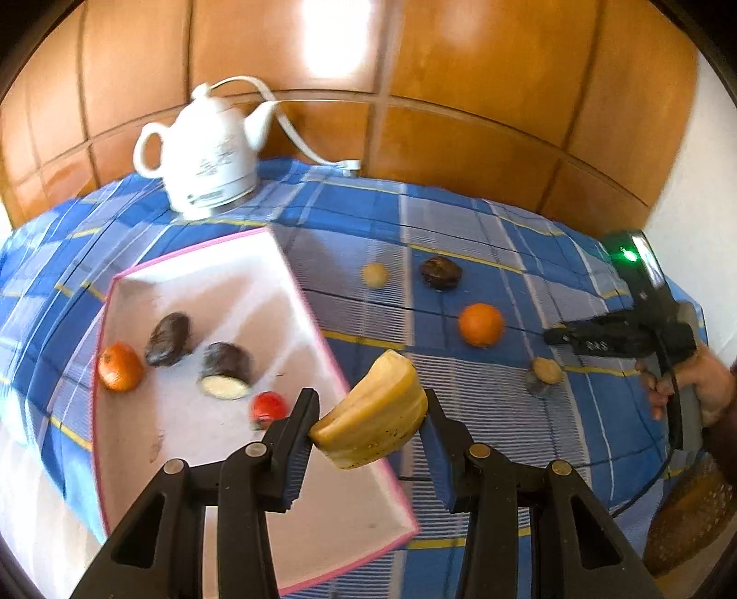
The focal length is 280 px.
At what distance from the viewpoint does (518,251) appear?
0.38 m

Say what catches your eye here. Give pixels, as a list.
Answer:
- tray (322, 341)

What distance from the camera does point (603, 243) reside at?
53.9cm

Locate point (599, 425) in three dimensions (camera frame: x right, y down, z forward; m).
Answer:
(0.238, 0.106, 0.201)

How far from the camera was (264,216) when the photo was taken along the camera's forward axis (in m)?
0.34

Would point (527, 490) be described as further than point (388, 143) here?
No

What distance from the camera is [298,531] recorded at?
0.438 feet

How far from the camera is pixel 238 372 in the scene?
16.8 cm

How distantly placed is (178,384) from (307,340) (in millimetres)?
114

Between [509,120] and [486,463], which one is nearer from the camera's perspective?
[486,463]

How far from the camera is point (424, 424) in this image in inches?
3.96

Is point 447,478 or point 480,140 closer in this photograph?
point 447,478

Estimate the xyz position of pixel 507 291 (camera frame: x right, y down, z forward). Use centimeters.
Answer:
(17.5, -3.7, 31.8)

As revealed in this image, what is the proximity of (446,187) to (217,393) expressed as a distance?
1.758 feet

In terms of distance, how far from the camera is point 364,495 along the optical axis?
154 millimetres

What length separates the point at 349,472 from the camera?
16.3 cm

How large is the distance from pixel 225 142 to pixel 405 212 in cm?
28.1

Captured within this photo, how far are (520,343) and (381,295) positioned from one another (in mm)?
154
